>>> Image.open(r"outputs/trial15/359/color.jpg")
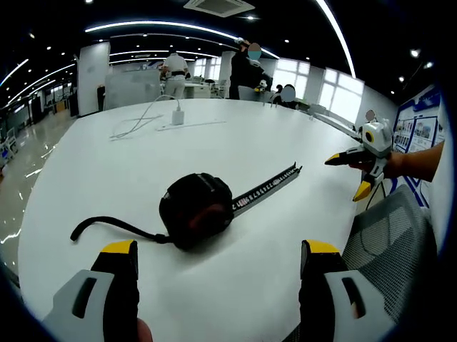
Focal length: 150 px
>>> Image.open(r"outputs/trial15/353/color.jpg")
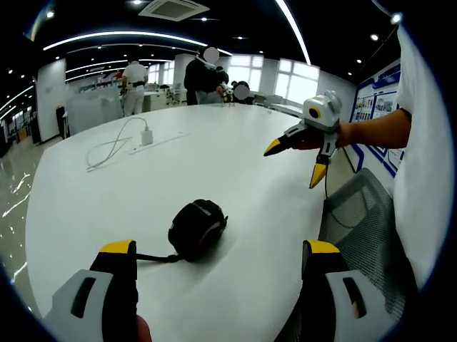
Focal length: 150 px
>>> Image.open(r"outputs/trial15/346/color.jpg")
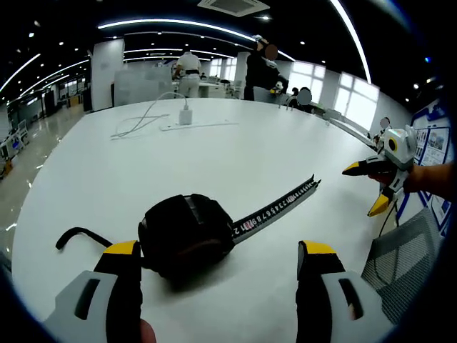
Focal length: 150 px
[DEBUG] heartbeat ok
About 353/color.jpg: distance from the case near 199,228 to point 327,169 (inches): 9.7
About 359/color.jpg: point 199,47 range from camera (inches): 181.3
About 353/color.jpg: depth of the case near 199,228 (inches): 6.8
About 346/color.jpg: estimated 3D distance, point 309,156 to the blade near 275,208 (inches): 12.6
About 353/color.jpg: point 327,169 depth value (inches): 9.5
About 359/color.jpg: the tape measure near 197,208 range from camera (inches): 5.4
